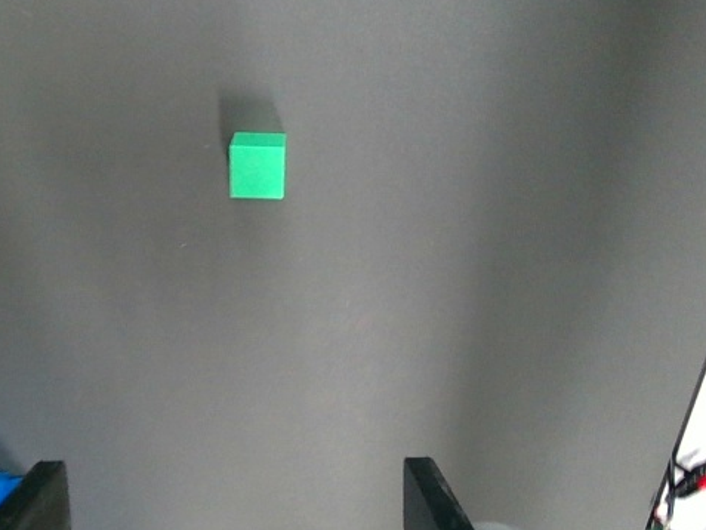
**Along the gripper's pointing direction, how far is the fingertip plane from the green cube at (256, 165)?
a. 8.4 cm
b. 21.8 cm
c. 5.2 cm
d. 13.5 cm**
b

**In the image, to point at the green cube at (256, 165), up or down for the end effector?
a. down
b. up**
b

